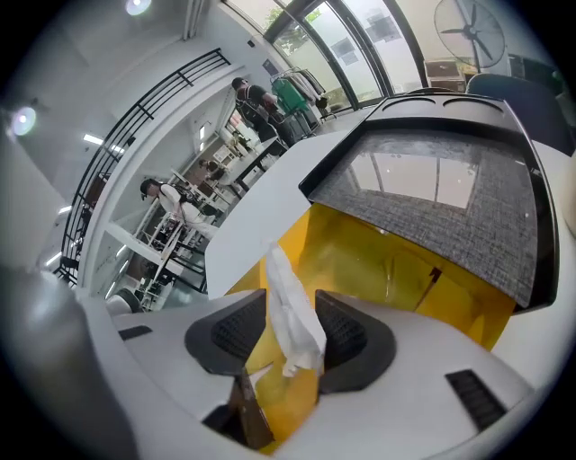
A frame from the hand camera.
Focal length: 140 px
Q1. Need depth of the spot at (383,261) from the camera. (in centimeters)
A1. Estimated at 12.4 centimeters.

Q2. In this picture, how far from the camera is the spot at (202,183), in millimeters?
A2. Close to 3582 millimeters.

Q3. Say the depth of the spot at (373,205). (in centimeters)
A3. Maybe 9.8 centimeters.

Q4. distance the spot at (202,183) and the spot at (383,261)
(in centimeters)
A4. 455.3 centimeters or so.

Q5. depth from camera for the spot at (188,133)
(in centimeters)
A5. 327.5 centimeters or so.

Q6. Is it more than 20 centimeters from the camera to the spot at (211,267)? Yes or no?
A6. yes

